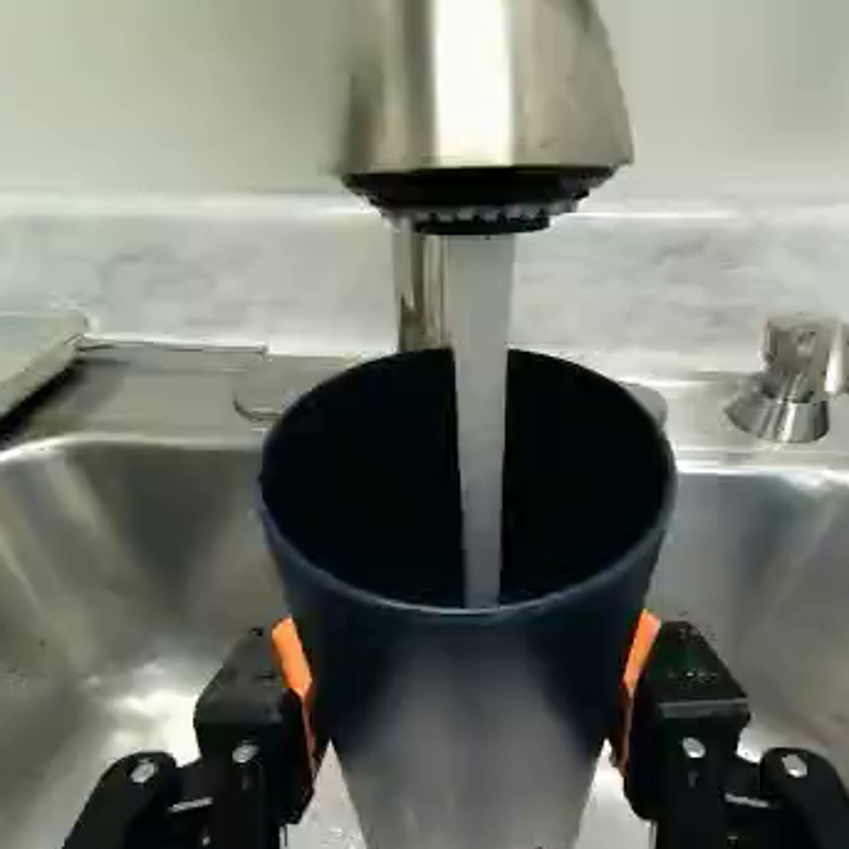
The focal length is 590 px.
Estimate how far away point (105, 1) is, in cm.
34.0
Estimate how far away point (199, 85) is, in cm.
36.2
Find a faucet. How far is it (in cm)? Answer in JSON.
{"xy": [805, 347], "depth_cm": 29.8}
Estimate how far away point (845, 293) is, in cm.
37.0
